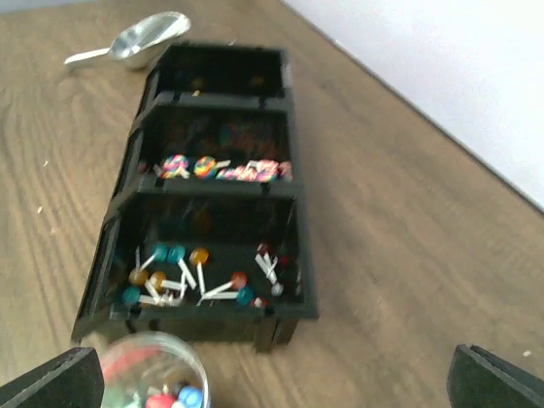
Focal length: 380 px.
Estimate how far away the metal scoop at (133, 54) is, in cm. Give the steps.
Physical span: about 5.9 cm
Endpoints: (122, 32), (140, 68)
Span in the image = sqrt((140 - 122)^2 + (68 - 32)^2) = 40 px
Depth = focal length * physical span / span in the image = 380 * 5.9 / 40 = 56.0 cm
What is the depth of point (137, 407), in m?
0.24
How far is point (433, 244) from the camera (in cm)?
41.1
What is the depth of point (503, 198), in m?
0.47
